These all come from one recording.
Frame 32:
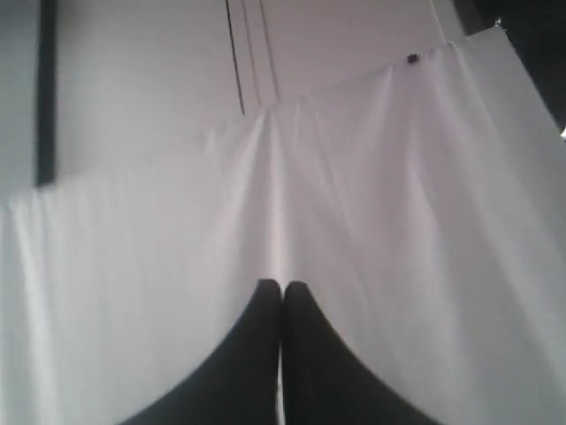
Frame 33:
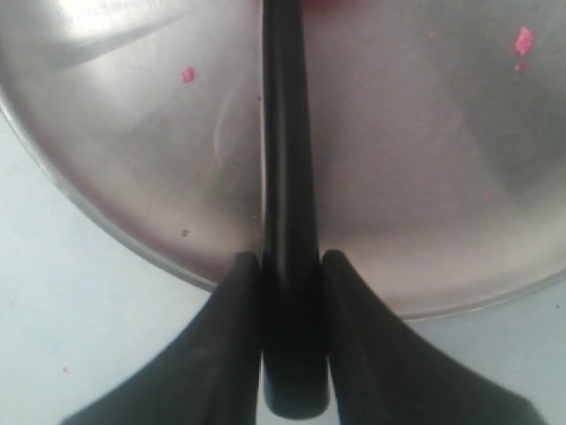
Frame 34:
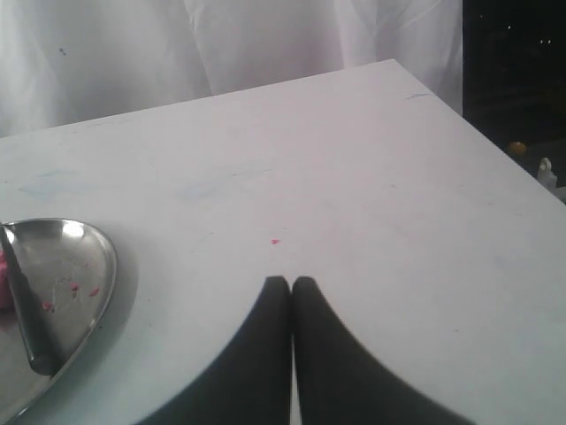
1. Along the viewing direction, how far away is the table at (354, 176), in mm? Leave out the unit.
478
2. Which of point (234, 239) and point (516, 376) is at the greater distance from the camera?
point (234, 239)
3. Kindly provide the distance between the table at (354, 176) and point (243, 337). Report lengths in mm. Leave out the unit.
407
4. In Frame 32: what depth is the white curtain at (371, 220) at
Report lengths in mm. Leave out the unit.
406
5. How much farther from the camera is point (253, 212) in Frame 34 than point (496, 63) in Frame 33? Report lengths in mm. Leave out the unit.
292
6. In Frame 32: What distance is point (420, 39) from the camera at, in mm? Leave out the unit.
512
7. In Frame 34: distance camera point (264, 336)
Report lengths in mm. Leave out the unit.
81
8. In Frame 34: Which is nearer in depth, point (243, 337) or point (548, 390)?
point (243, 337)
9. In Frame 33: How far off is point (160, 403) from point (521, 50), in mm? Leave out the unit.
163
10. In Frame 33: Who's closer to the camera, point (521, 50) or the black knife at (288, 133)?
black knife at (288, 133)
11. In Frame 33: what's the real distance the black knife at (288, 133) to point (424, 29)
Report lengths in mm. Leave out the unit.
75
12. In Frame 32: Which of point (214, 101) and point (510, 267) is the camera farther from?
point (214, 101)
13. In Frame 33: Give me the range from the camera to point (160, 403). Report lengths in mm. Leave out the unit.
62
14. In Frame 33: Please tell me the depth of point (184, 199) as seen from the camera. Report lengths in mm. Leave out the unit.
159
